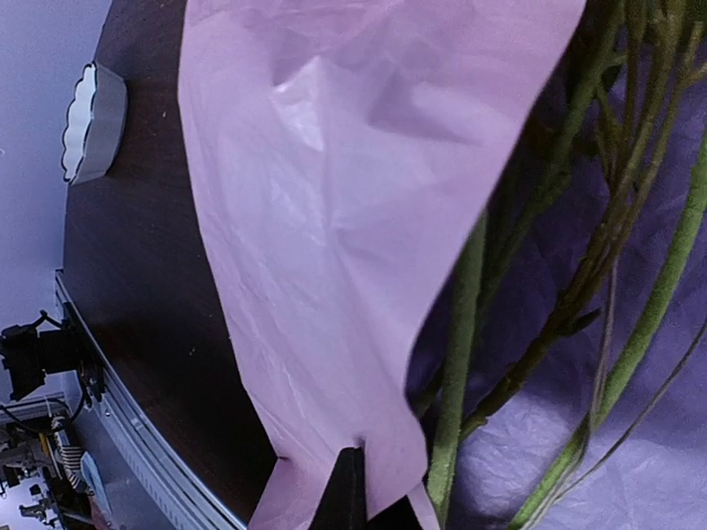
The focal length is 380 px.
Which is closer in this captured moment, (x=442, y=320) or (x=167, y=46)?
(x=442, y=320)

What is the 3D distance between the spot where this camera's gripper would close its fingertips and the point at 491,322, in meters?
0.07

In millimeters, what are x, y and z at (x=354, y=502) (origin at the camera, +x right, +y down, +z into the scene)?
(-1, 49, 65)

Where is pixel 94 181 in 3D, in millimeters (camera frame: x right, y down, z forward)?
(-335, -103, 385)

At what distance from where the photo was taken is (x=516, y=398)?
0.409 feet

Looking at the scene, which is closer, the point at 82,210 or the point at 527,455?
the point at 527,455

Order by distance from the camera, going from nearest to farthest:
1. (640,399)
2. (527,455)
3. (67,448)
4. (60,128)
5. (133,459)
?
1. (640,399)
2. (527,455)
3. (133,459)
4. (60,128)
5. (67,448)

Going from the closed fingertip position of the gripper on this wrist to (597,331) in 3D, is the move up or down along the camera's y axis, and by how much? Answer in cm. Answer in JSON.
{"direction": "up", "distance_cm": 3.1}

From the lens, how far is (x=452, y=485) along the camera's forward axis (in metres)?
0.14

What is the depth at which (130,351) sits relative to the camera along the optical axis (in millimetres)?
326

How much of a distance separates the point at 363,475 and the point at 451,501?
0.09 metres

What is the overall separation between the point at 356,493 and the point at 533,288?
0.298 feet

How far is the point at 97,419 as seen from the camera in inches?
17.18

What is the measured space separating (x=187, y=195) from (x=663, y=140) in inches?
10.61

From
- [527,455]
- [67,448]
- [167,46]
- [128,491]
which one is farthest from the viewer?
[67,448]

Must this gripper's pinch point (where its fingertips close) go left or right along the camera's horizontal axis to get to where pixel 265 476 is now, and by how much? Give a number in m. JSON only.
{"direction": "left", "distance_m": 0.063}

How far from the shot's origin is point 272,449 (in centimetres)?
20.6

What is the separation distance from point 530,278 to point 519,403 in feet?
0.15

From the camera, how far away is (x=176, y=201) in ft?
0.83

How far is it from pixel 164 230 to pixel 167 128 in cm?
8.3

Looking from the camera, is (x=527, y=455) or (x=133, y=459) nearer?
(x=527, y=455)

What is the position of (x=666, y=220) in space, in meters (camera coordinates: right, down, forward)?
(0.101, -0.014, 0.094)

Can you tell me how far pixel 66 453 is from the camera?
0.52 m

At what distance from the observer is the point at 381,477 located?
0.243ft

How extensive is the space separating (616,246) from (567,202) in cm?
2.4

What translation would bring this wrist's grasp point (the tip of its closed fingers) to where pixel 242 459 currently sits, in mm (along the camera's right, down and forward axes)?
(-82, 81, 134)

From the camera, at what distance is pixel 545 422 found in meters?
0.12
